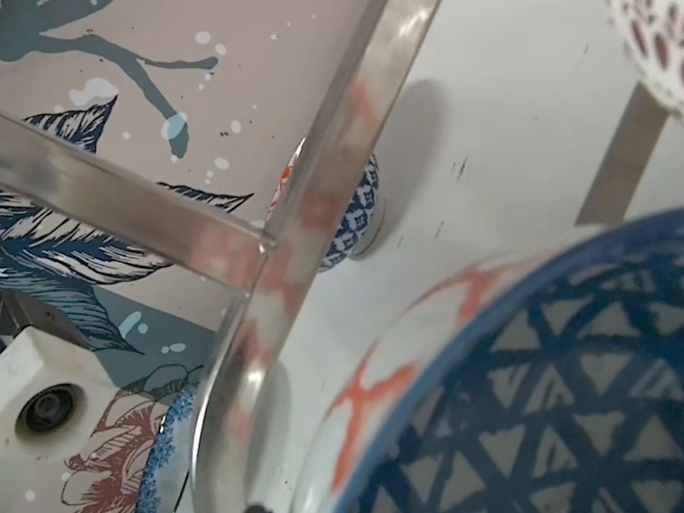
Between the point at column 276, row 329 and the point at column 164, row 163, which is at greater depth?
The point at column 164, row 163.

Which is closer to where the photo was taken from, the point at column 342, row 482 or the point at column 262, row 171?
The point at column 342, row 482.

What distance is the point at column 130, row 221 from the camera at? [meters]
0.119 m.

How far away from the viewer does the point at column 81, row 134 sit? [meters]
0.563 m.

What is the distance between the camera and the point at column 175, row 96? [meters]
0.584 m.

